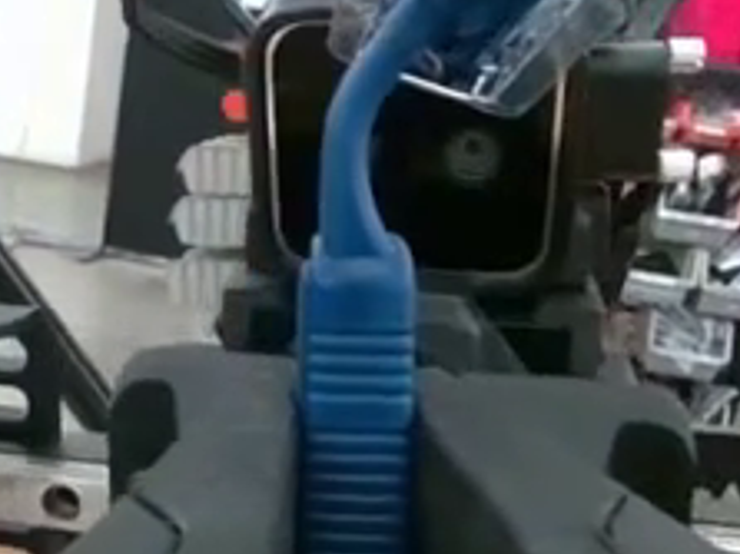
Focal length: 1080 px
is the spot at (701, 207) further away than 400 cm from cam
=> No
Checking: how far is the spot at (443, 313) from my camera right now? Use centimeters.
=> 17.8 cm
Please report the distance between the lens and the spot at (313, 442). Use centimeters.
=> 9.1 cm
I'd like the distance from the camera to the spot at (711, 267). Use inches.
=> 84.6 in
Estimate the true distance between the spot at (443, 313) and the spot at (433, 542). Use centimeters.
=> 9.0 cm
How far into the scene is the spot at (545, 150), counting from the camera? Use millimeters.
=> 187 mm
